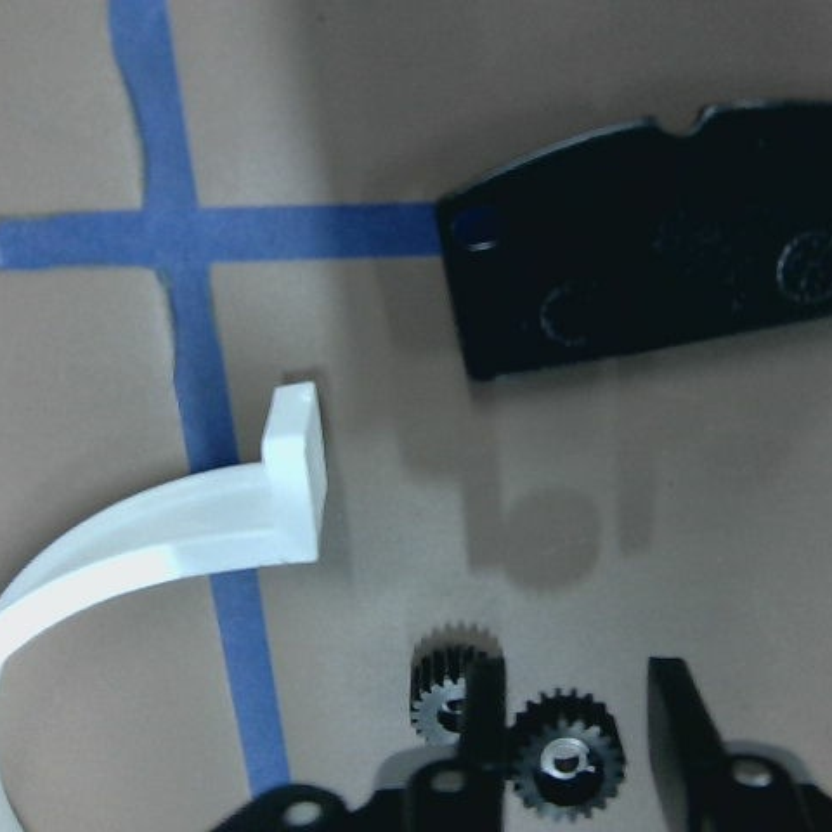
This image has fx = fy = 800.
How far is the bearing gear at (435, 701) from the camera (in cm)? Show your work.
True size ≈ 2.2 cm
Opposite edges: (424, 738), (453, 646)
Apparent size = √((453 − 424)² + (738 − 646)²) = 96 px
Depth = focal length × true size / apparent size = 800 × 2.2 / 96 = 18.3 cm
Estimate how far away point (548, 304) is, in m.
0.14
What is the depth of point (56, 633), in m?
0.17
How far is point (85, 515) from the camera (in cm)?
16.2
